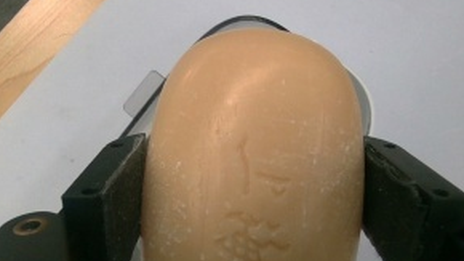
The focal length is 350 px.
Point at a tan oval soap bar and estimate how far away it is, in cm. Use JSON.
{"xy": [253, 189], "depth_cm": 7.7}
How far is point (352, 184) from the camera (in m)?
0.087
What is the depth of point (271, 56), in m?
0.086
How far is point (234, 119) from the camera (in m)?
0.079
